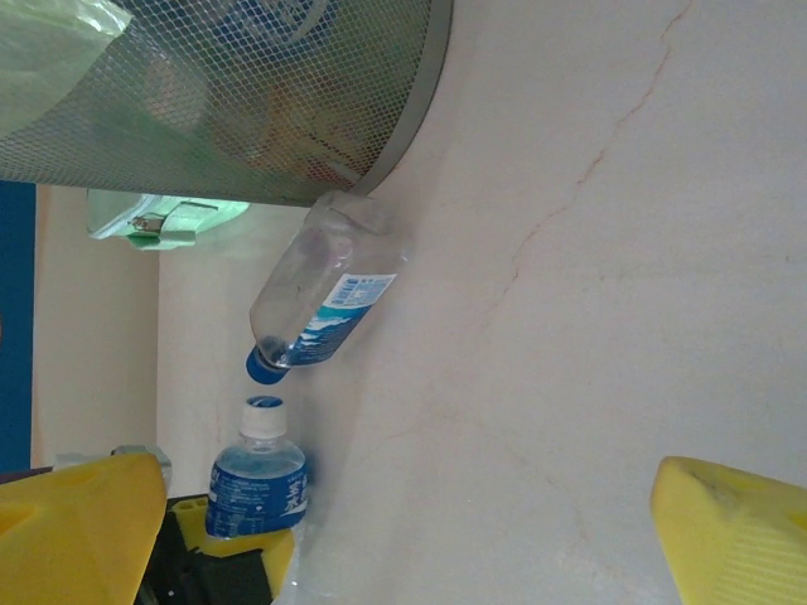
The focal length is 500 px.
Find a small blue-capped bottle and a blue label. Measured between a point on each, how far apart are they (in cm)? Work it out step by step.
Small blue-capped bottle: pixel (259, 478), depth ≈ 32.2 cm
Blue label: pixel (245, 507), depth ≈ 31.9 cm
Offset in the image plane ≈ 2.0 cm
Depth offset = 32.2 − 31.9 = 0.3 cm
Straight-line distance = √(offset in the image plane² + depth offset²) = √(2.0² + 0.3²) = 2.0 cm
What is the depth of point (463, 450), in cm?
26.5
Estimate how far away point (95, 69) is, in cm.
18.6
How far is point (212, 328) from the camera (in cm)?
51.6
